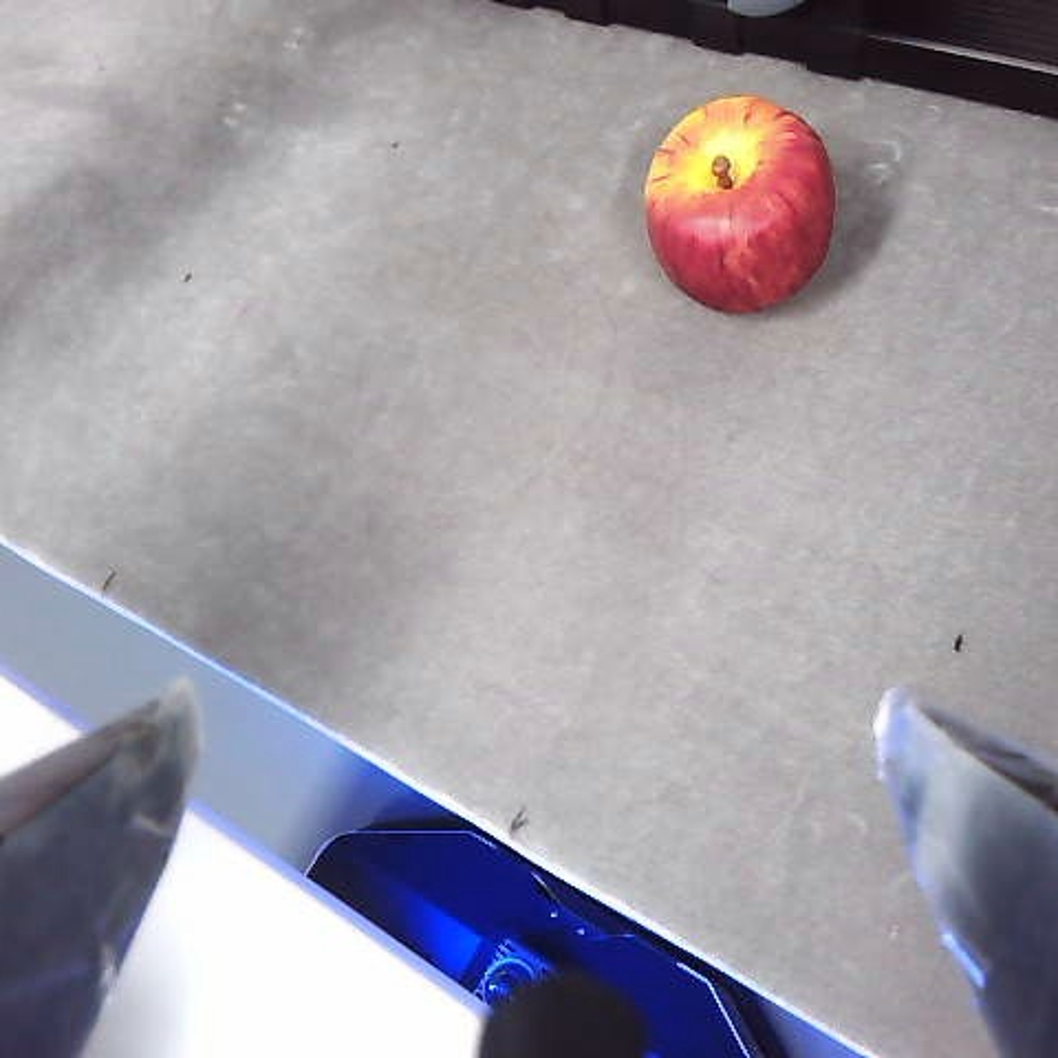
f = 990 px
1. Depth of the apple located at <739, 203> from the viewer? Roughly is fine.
Around 35 centimetres.
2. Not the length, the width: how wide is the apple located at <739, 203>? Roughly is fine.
Around 7 centimetres.
